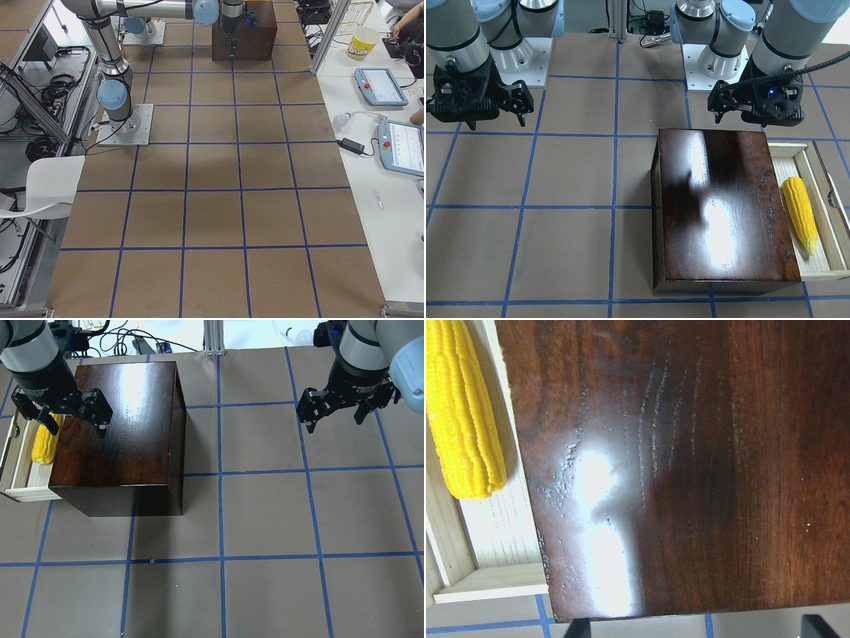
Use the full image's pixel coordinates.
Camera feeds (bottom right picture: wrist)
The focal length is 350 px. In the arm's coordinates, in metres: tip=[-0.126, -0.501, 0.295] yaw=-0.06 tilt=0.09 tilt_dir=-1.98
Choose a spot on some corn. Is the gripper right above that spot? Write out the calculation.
Corn: pixel (463, 417)
Where the gripper would land: (688, 552)
Offset right in the image: about -0.179 m
Offset up in the image: about 0.102 m
Image right, in the arm's axes = (cos(yaw), sin(yaw)) = (cos(-0.06), sin(-0.06)) = (0.998, -0.060)
Image up, in the arm's axes = (-sin(yaw), cos(yaw)) = (0.060, 0.998)
Move = offset right * image right + offset up * image up = -0.179 * (0.998, -0.060) + 0.102 * (0.060, 0.998) = (-0.173, 0.113) m
Goal = tip + move = (-0.126, -0.501) + (-0.173, 0.113) = (-0.299, -0.388) m
Distance to move = sqrt((-0.173)^2 + 0.113^2) = 0.207 m
Lined up (within 0.02 m)? 0.207 >= 0.02, so no
